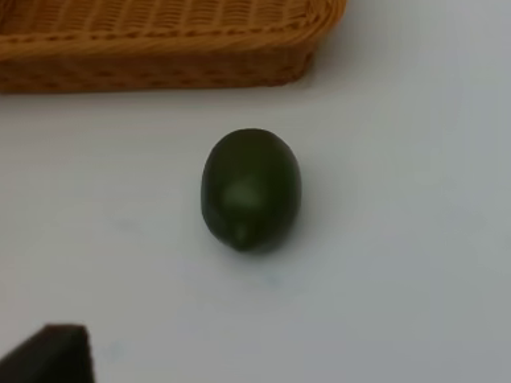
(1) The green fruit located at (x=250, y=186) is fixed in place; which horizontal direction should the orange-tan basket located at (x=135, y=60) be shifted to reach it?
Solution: Right.
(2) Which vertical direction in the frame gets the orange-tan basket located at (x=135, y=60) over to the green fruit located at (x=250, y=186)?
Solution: Down.
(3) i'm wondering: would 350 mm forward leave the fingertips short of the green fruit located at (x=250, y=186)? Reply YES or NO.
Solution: NO.
